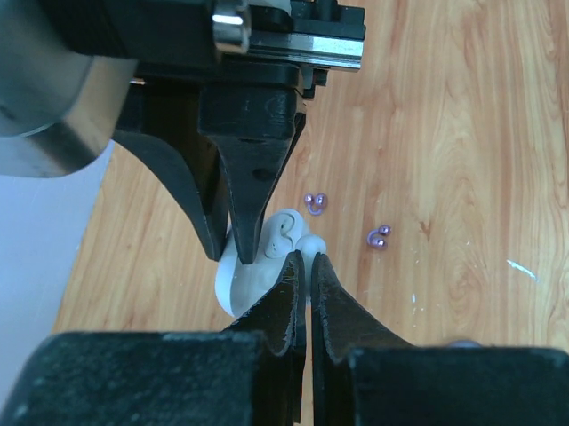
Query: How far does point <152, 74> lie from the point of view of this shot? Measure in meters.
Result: 0.089 meters
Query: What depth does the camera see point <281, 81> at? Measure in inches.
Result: 3.5 inches
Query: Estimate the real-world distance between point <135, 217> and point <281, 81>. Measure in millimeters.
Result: 535 millimeters
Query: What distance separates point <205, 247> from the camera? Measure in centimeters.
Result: 18.1 centimeters
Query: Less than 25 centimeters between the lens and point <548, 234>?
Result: No
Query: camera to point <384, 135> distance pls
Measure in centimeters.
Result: 46.1 centimeters
